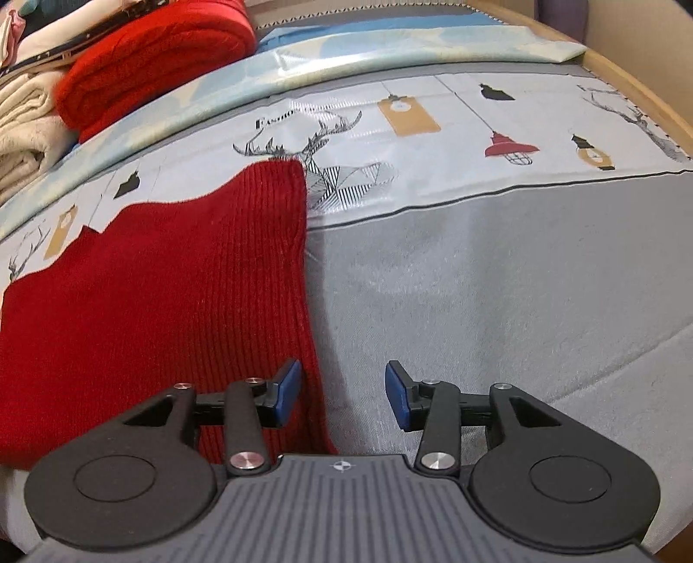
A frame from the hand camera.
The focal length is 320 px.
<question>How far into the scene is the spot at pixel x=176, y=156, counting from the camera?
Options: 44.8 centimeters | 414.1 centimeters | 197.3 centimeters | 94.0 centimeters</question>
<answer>44.8 centimeters</answer>
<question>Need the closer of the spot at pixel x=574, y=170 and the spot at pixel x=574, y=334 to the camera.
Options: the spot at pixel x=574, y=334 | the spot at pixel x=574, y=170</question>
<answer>the spot at pixel x=574, y=334</answer>
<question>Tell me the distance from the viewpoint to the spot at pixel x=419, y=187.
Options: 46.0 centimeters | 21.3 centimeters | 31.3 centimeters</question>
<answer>31.3 centimeters</answer>
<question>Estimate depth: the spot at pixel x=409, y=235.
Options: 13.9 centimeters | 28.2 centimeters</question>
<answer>28.2 centimeters</answer>
